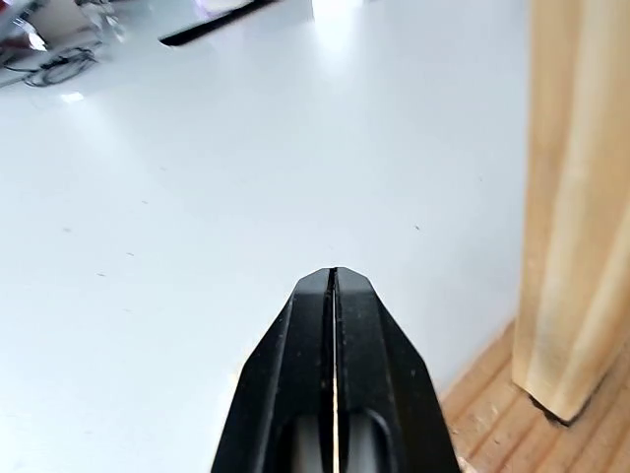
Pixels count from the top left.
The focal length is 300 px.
**Question:** Is the spot at x=81, y=355 nearer than 10 centimeters to the camera or not?
**Answer:** No

**Question:** I'd like the distance from the camera to the spot at x=259, y=349.
**Answer:** The spot at x=259, y=349 sits 6.7 centimeters from the camera.

**Question:** Is the spot at x=100, y=446 less than 7.1 centimeters out from the lens?
**Answer:** No

**Question:** Quick one: depth of the spot at x=345, y=283?
**Answer:** The estimated depth of the spot at x=345, y=283 from the camera is 8.6 centimeters.

**Question:** 7 centimeters: is the spot at x=538, y=352 farther than that from the camera?
**Answer:** Yes

**Question:** Please determine how far apart the spot at x=345, y=283 and the spot at x=88, y=326 are.
**Answer:** A straight line from the spot at x=345, y=283 to the spot at x=88, y=326 would be 15.4 centimeters long.

